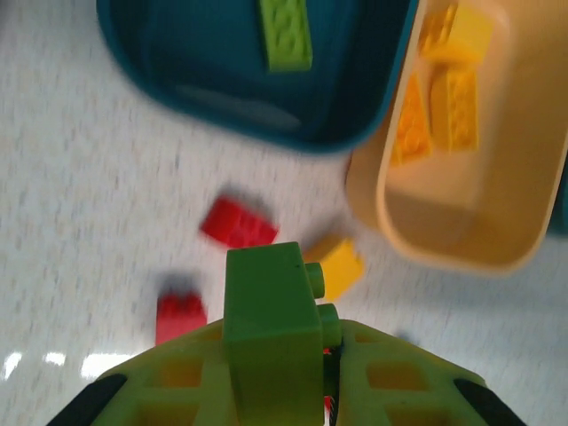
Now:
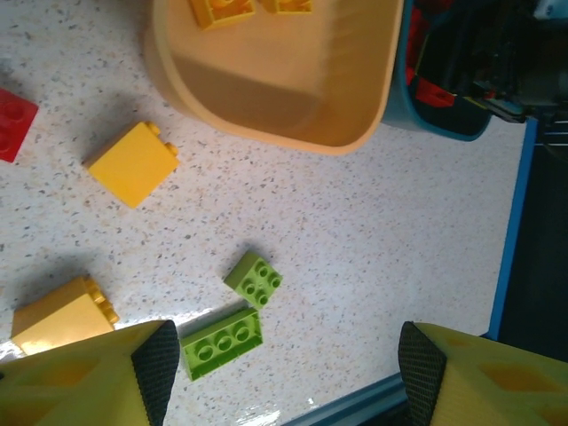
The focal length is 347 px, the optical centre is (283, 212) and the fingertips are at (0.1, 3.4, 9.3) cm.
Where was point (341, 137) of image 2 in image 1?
[498, 255]
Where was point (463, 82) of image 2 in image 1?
out of view
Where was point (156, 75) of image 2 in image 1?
[357, 201]
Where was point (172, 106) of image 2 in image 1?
[359, 219]
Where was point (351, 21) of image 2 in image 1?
[511, 151]
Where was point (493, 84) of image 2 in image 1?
out of view
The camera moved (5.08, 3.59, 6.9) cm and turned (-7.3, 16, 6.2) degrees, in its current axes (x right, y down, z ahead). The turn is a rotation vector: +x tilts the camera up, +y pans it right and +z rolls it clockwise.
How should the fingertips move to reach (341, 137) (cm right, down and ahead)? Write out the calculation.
Match in image 1: (498, 255)
Lens distortion: small
Corrected for the turn = (498, 255) rotated by (7.3, -16, -6.2) degrees = (381, 192)
Shift in y = 192 - 137 = 55 px
Pixels from centre = 192 - 212 = -20 px
Depth = (focal length * move down - pixels from centre * move ahead) / shift = (347 * 3.59 - (-20) * 6.9) / 55 = (1245.73 - (-138)) / 55 = 1383.73 / 55 = 25.2 cm
Right of the camera = (x - centre x) * depth / focal length = (341 - 283) * 25.2 / 347 = 4.2 cm
Down from the camera = (y - centre y) * depth / focal length = (137 - 212) * 25.2 / 347 = -5.4 cm
From the fingertips = (right, down, depth) - fingertips = (4.2, -5.4, 25.2) - (0.1, 3.4, 9.3) = (4.1, -8.8, 15.9) cm
Between the fingers? no
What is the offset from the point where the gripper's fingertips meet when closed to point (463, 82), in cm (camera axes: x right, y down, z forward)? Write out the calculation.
Match in image 1: out of view, so can't triangulate
Estimated depth ≈ 26.0 cm
Right of the camera ≈ 13.7 cm
Down from the camera ≈ -9.9 cm
From the fingertips = (right, down, depth) - fingertips = (13.7, -9.9, 26.0) - (0.1, 3.4, 9.3) = (13.6, -13.3, 16.7) cm
Between the fingers? no
